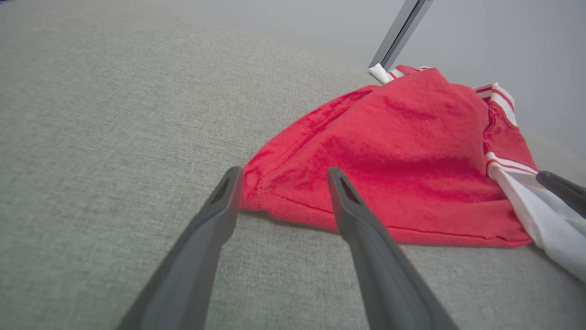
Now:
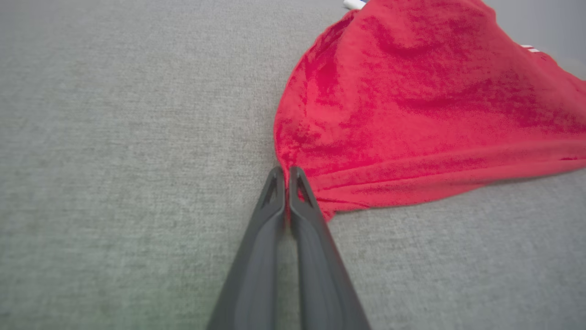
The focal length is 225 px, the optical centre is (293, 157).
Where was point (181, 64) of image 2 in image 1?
[236, 104]
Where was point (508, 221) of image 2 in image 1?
[473, 284]
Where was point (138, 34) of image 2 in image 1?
[204, 70]
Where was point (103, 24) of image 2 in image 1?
[177, 55]
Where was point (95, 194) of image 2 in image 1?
[163, 195]
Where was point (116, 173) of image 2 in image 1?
[180, 183]
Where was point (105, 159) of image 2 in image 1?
[173, 169]
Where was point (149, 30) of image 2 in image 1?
[213, 69]
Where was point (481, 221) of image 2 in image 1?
[451, 280]
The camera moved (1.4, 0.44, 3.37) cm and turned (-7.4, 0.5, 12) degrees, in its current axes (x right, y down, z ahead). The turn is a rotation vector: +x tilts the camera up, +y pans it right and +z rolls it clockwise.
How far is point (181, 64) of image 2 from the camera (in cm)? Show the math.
Same point in image 1: (236, 104)
Lens distortion: small
Without the rotation = (236, 104) rotated by (7.4, -0.5, -12) degrees = (219, 86)
Disparity in x = 219 - 181 = 38 px
Pixels from centre = 219 - 293 = -74 px
Depth = (focal length * move right - pixels from centre * move ahead) / disparity = (225 * 1.4 - (-74) * 3.37) / 38 = (315 - (-249.38)) / 38 = 564.38 / 38 = 14.9 cm
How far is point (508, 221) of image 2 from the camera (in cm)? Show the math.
Same point in image 1: (473, 284)
Lens distortion: too large to triangulate
Depth ≈ 11.5 cm
